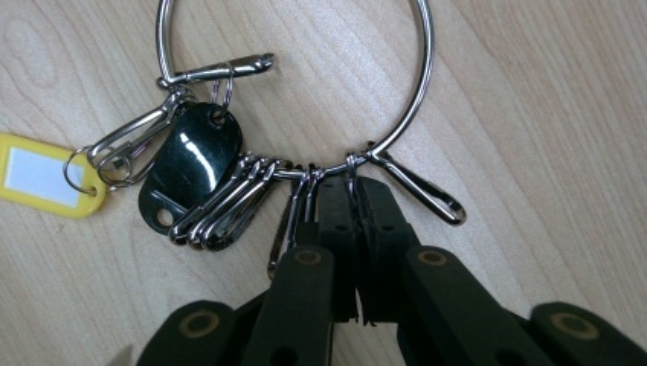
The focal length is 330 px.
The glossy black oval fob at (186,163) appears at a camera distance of 102 mm.
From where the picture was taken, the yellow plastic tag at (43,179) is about 106 mm away.
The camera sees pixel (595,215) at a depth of 111 mm.
